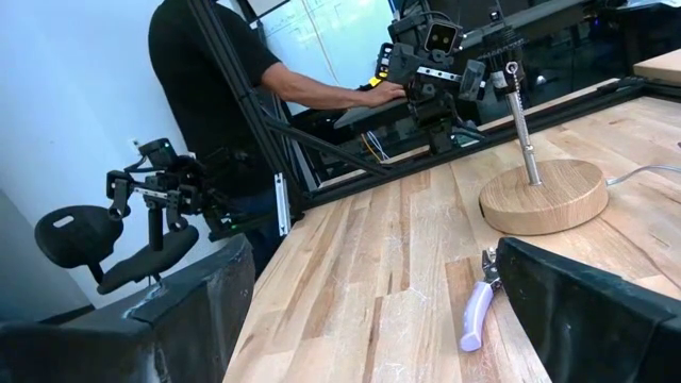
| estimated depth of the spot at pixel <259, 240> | 0.90 m |
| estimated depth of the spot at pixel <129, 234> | 2.10 m |
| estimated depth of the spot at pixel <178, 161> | 0.74 m |
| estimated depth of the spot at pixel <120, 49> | 2.31 m |
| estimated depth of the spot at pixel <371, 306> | 0.40 m |
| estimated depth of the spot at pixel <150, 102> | 2.48 m |
